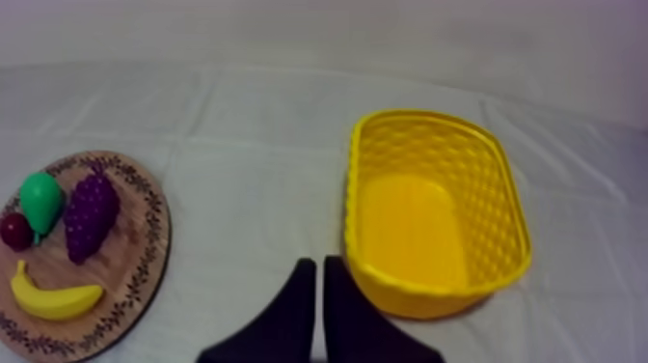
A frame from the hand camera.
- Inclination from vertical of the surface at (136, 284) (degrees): 83
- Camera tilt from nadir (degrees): 37
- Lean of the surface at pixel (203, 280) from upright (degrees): 90
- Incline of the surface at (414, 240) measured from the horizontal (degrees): 0
